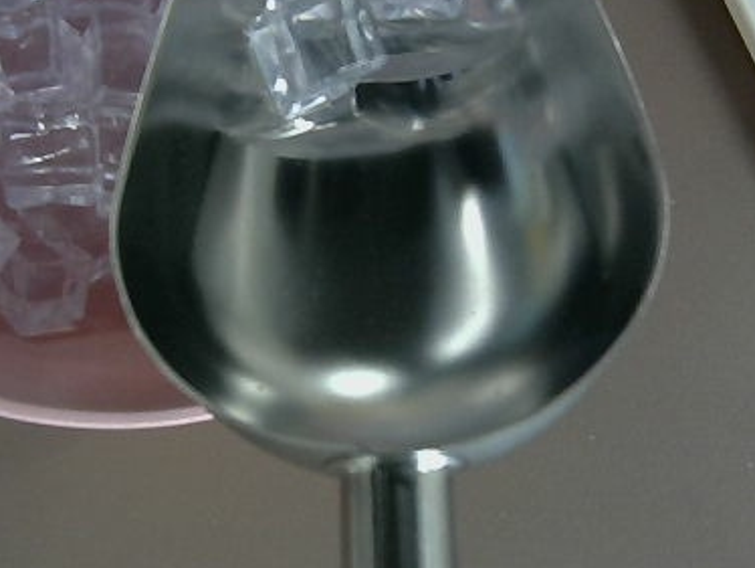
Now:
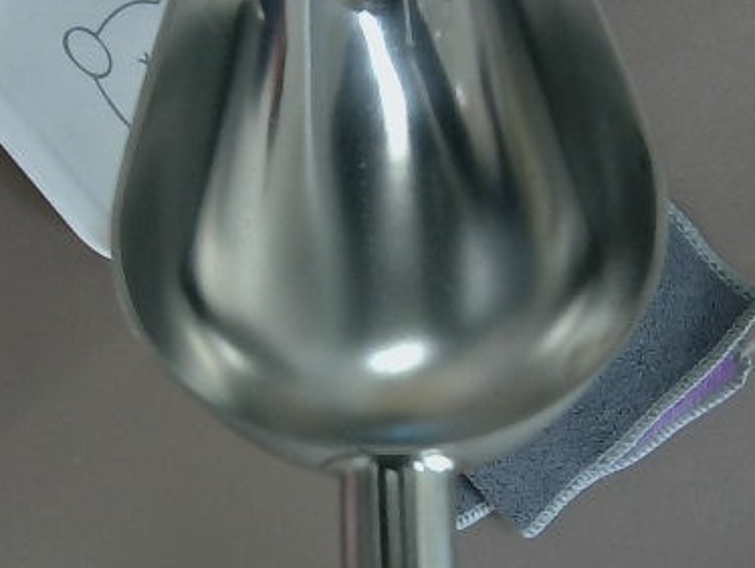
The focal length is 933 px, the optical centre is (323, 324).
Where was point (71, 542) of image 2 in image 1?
[733, 560]
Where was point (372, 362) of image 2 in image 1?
moved
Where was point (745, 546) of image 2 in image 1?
out of view
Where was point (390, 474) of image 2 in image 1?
moved
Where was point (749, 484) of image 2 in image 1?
out of view
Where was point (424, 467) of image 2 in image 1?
moved
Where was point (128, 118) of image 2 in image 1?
out of view
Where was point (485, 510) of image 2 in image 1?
out of view
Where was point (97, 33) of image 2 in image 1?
out of view
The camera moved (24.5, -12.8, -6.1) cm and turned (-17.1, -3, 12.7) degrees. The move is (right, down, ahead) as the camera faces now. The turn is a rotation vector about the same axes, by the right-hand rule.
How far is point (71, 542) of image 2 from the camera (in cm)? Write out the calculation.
In image 1: (733, 560)
Lens distortion: small
With the camera's turn undone = (733, 560) rotated by (17.1, 3, -12.7) degrees = (797, 180)
Parallax in x = 797 − 71 = 726 px
Pixels from centre = 797 − 323 = 474 px
Depth = (focal length × move right − pixels from centre × move ahead) / parallax = (933 × 24.5 − 474 × (-6.1)) / 726 = (22858.5 − (-2891.4)) / 726 = 25749.9 / 726 = 35.5 cm
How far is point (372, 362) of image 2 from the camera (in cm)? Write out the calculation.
In image 1: it moved, so can't triangulate
Depth by eye ≈ 12.2 cm
